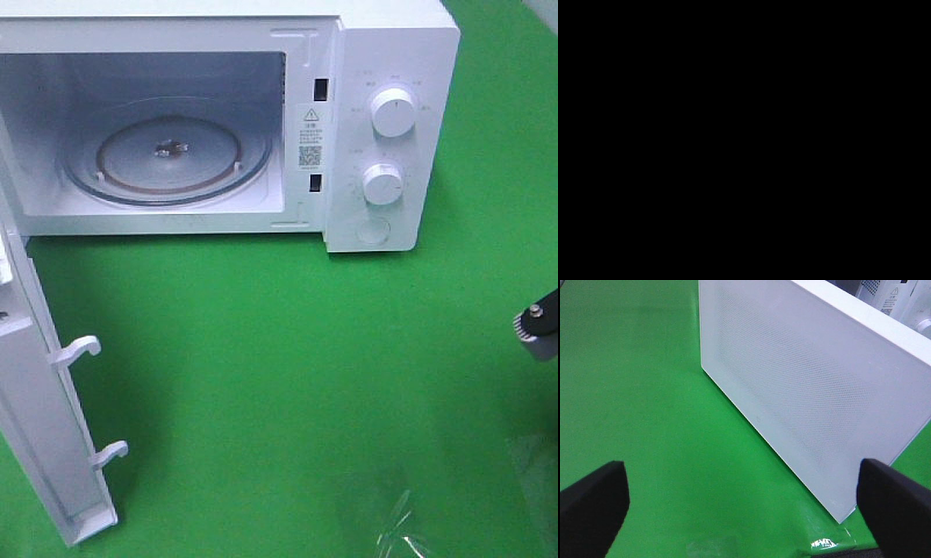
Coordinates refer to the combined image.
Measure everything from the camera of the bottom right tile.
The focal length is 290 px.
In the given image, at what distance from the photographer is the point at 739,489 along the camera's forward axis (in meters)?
0.394

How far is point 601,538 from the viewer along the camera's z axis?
0.099 meters

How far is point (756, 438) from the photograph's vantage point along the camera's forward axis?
1.488 feet

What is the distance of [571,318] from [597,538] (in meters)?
0.682

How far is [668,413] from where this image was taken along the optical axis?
477 millimetres

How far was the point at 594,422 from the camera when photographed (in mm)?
457

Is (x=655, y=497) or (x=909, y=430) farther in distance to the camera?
(x=655, y=497)

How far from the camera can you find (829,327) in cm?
25.0

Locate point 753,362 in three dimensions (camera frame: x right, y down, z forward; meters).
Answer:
(0.012, -0.059, 0.377)

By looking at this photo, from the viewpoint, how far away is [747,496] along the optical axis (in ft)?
1.273

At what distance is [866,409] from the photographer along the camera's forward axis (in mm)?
252

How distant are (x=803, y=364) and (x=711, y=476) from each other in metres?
0.209

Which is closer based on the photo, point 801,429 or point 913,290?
point 801,429

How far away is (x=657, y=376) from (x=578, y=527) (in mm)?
472

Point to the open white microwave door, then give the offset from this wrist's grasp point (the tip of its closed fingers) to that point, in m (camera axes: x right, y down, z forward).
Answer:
(803, 395), offset (0.066, -0.043, 0.196)

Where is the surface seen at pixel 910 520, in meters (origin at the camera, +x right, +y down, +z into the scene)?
(0.051, 0.035, 0.088)

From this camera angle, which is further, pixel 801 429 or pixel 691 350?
pixel 691 350

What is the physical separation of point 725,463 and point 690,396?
0.149 m
